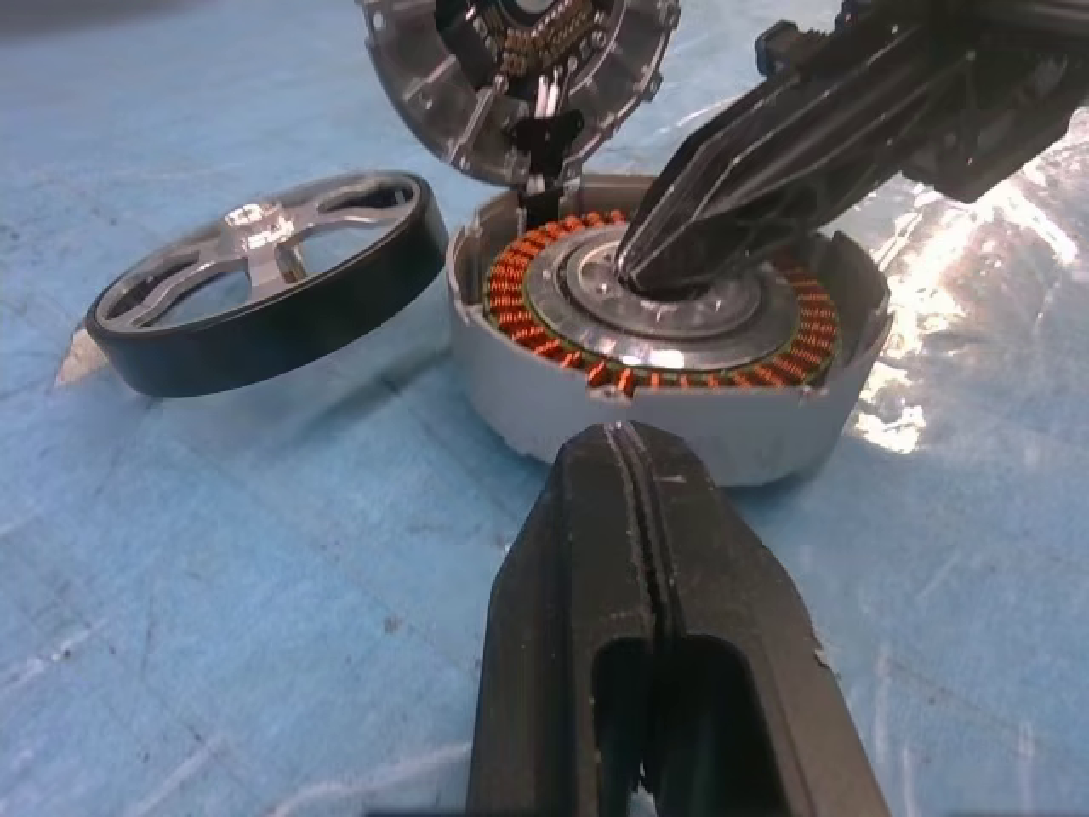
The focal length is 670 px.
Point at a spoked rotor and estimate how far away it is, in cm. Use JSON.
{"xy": [256, 307], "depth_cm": 12.7}
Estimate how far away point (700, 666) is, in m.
0.061
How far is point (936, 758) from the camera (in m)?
0.105
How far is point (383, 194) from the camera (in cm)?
16.4
